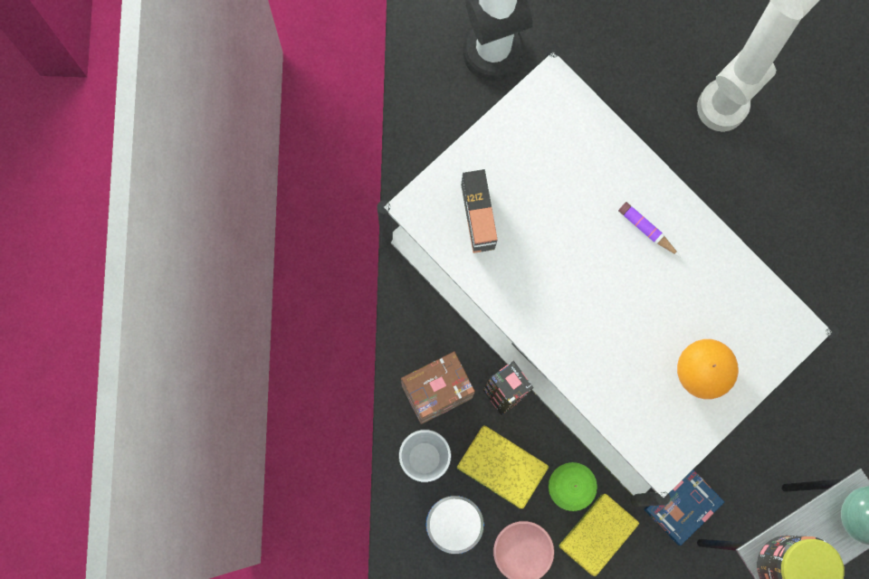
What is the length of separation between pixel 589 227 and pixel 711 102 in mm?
342

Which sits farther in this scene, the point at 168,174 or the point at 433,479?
the point at 433,479

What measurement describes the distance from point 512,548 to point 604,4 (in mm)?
794

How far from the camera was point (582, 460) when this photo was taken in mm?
1960

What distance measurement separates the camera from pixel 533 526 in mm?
1929

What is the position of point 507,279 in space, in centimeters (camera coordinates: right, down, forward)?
(9.2, -1.3, 178.5)

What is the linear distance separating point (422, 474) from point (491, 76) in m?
0.571

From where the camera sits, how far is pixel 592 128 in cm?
181.7

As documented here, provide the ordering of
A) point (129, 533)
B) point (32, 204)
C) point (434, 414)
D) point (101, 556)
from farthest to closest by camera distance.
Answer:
point (32, 204), point (434, 414), point (129, 533), point (101, 556)

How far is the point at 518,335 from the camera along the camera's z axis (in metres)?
1.774

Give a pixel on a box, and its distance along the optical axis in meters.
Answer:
(507,387), 1.782 meters

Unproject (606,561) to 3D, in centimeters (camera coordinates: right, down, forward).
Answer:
(23.2, 36.5, 190.4)

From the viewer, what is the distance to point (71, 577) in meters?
2.825

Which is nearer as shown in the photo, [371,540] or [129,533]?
[129,533]

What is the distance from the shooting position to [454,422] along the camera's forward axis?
1.966m

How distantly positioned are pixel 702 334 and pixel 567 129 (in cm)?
31.2

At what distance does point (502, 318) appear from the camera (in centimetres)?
177.7

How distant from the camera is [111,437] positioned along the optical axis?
4.705 feet
